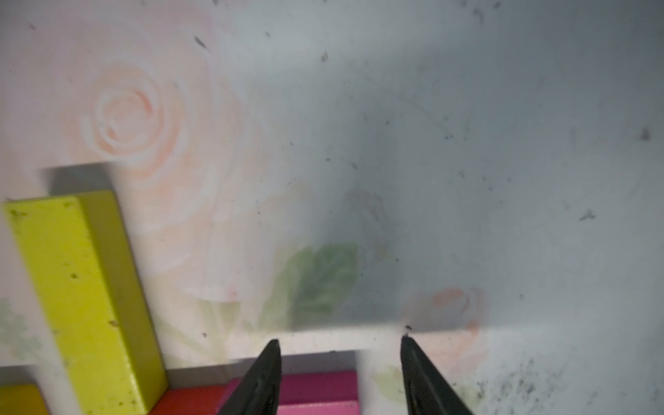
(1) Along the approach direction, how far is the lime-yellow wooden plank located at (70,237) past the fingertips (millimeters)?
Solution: 9
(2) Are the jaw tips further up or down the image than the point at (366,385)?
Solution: Up.
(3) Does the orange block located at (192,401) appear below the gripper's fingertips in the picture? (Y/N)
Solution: Y.
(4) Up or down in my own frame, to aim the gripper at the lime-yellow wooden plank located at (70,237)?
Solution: up
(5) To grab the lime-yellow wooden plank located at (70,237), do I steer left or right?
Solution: left
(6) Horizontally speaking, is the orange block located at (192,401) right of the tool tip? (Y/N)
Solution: N.
